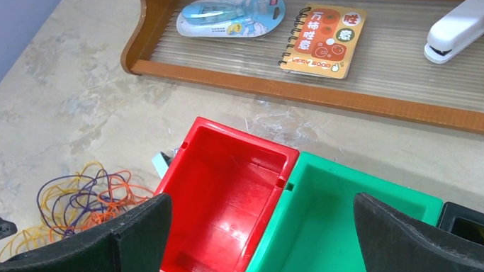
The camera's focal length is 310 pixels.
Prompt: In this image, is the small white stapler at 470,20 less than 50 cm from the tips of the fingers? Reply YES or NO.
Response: YES

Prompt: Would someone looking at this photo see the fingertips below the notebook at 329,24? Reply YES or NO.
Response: YES.

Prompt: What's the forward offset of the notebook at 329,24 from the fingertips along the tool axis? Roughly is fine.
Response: 29 cm ahead.

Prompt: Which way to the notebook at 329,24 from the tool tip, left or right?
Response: From what I can see, right.

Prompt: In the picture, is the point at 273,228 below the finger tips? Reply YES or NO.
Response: YES.

